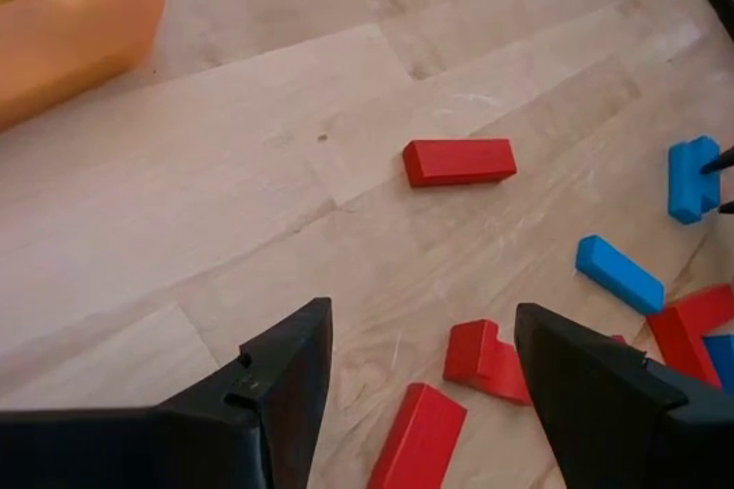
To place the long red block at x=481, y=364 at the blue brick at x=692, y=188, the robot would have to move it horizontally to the right in the image.
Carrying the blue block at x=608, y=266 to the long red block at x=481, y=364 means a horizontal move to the left in the frame.
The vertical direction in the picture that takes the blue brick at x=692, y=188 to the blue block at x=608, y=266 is down.
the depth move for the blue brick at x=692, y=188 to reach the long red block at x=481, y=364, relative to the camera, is closer
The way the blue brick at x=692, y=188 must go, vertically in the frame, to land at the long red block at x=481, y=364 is down.
